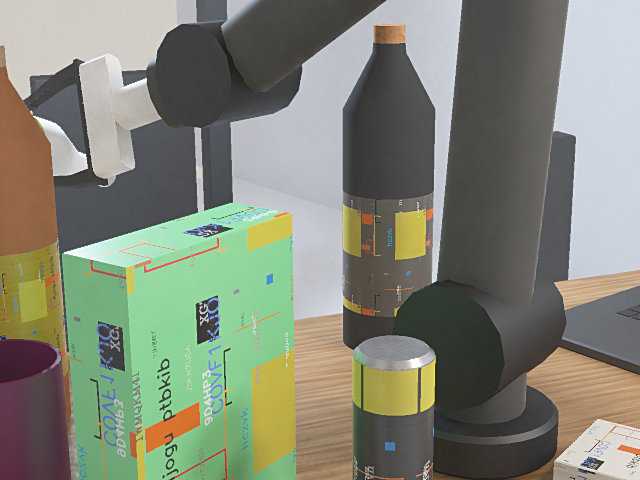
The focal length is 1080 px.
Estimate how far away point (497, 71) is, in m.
0.73
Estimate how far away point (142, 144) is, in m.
2.57
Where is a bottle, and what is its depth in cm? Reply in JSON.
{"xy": [386, 188], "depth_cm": 99.5}
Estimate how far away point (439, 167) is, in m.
4.18
